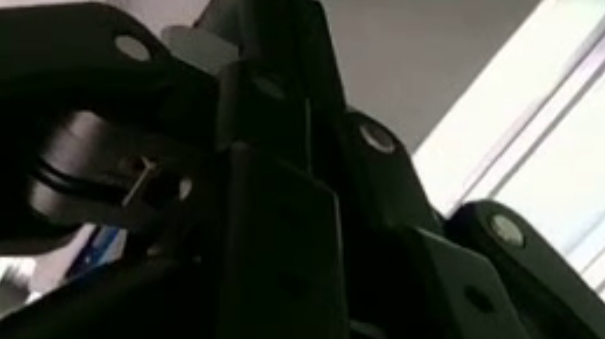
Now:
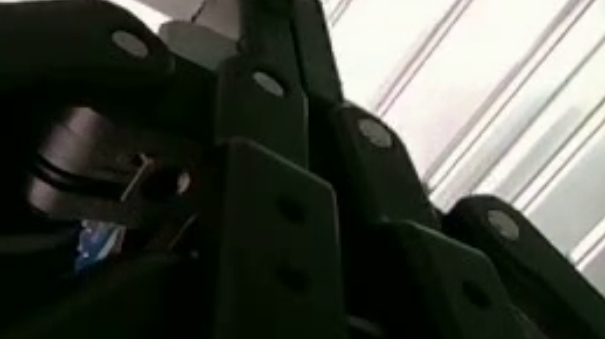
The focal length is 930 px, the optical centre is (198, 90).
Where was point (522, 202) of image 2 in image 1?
out of view
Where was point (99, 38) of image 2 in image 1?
on the gripper
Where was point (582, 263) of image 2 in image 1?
out of view
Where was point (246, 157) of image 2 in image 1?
on the gripper
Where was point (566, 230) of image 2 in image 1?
out of view
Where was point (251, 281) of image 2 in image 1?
on the gripper
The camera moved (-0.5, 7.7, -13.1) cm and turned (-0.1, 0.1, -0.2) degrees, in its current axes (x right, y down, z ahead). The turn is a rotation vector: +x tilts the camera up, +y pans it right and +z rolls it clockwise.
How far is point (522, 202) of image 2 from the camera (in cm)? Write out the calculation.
In image 1: out of view, so can't triangulate
Depth ≈ 39.4 cm
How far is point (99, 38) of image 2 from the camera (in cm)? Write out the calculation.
In image 1: it moves with the camera, so can't triangulate
Depth ≈ 11.4 cm
